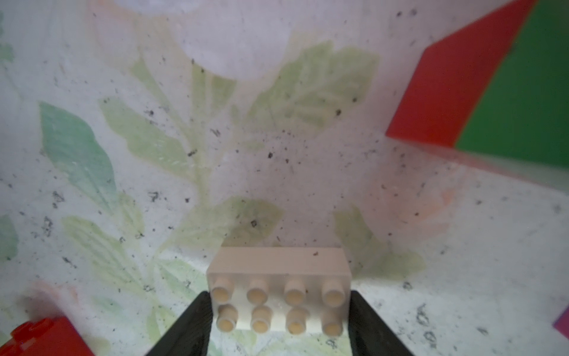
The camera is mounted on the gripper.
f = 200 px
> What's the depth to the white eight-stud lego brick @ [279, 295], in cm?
~8.8 cm.
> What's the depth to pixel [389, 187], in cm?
~9.1 cm.
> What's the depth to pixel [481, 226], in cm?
~9.2 cm.
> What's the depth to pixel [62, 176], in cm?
~10.3 cm.
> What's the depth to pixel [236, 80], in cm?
~8.3 cm.
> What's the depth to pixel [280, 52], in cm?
~7.9 cm.
